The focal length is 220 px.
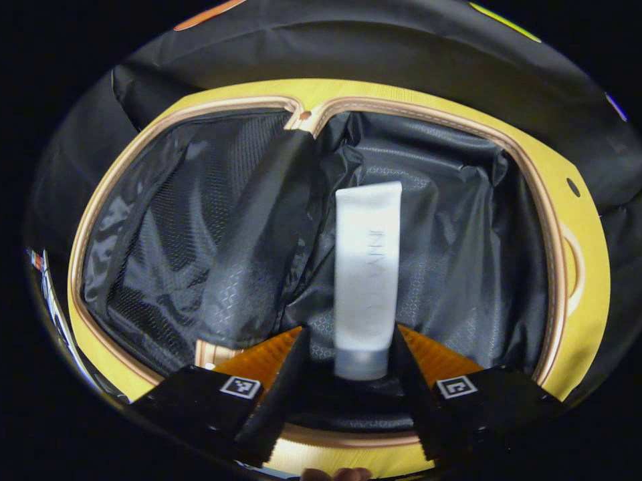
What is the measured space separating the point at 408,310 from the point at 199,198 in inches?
8.00

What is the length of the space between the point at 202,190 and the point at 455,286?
23.9 centimetres

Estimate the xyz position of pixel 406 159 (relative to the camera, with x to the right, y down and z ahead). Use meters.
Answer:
(0.087, -0.098, 0.194)

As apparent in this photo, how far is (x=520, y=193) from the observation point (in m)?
0.13

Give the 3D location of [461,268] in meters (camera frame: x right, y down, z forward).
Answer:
(0.124, 0.028, 0.157)

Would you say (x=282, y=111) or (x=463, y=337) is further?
(x=282, y=111)

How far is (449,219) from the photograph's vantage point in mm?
174

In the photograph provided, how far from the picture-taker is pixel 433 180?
18.6 centimetres

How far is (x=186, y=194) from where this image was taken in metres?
0.16

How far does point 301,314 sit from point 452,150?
0.753ft

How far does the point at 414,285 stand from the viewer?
0.514 ft

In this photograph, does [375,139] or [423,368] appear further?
[375,139]

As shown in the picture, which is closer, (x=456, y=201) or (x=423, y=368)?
(x=423, y=368)

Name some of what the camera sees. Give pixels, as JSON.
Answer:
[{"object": "open suitcase", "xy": [585, 267]}, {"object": "white tube", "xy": [366, 267]}]

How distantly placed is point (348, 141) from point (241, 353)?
0.21m

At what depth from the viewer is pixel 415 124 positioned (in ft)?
0.53

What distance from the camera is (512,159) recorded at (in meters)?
0.14

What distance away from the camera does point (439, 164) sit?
0.631 feet
